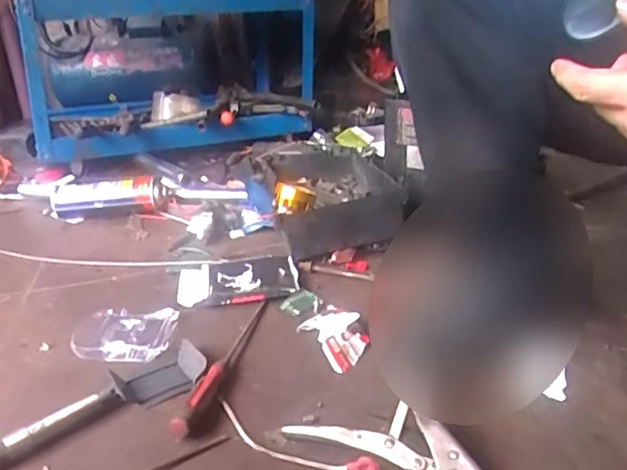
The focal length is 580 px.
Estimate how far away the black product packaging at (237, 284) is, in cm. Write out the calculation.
Opposite edges: (177, 290), (298, 275)
True size ≈ 18.4 cm
Size in the image = sqrt((298 - 177)^2 + (290 - 275)^2) = 122 px
Distance from the camera = focal length * true size / size in the image = 580 * 18.4 / 122 = 87.5 cm
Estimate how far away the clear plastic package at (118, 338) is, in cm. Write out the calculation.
Opposite edges: (70, 336), (174, 334)
True size ≈ 13.5 cm
Size in the image = sqrt((174 - 70)^2 + (336 - 334)^2) = 104 px
Distance from the camera = focal length * true size / size in the image = 580 * 13.5 / 104 = 75.3 cm
